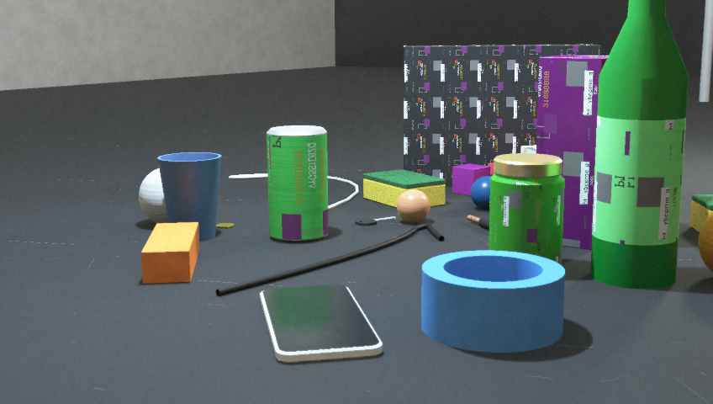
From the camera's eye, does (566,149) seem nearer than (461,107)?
Yes

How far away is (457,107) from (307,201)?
0.399 meters

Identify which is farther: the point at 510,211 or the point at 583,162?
the point at 583,162

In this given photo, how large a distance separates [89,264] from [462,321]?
42.1cm

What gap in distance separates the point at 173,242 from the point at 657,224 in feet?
1.455

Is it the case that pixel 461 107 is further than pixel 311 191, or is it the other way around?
pixel 461 107

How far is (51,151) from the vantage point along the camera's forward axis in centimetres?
169.7

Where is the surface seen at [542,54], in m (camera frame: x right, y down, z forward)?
(0.263, -0.209, 1.258)

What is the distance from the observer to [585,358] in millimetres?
628

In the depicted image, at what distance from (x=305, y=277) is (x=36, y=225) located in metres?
0.410

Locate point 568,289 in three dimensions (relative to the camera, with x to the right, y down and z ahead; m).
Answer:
(0.189, 0.078, 0.793)

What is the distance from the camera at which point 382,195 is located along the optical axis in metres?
1.169

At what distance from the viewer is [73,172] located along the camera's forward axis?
1458 millimetres

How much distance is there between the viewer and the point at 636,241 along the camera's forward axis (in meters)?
0.783

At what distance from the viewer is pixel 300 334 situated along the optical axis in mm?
658

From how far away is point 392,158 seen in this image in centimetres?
157.4

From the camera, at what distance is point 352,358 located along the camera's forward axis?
632 mm

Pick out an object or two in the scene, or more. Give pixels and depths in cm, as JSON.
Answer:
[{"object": "key", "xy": [372, 221], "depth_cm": 105.5}, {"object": "cup", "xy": [192, 189], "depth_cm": 95.9}, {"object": "block", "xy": [467, 177], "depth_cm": 122.6}]
